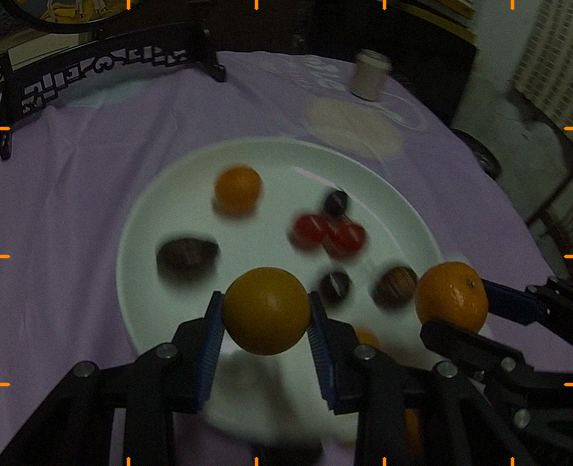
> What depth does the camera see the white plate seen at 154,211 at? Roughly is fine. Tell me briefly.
Roughly 8 in.
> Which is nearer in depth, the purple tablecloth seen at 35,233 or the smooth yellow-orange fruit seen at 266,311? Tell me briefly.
The smooth yellow-orange fruit is nearer.
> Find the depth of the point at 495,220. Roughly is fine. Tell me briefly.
About 13 in from the camera.
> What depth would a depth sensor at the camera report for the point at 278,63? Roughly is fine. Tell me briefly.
About 20 in.
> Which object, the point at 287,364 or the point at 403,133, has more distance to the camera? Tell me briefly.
It would be the point at 403,133.
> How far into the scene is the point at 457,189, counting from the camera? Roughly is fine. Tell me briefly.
That's 14 in.
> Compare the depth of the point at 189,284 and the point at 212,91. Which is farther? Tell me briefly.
The point at 212,91 is the more distant one.
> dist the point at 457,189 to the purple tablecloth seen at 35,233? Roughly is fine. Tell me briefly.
My estimate is 20 in.
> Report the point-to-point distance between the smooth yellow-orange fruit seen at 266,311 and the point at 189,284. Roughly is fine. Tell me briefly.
~4 in
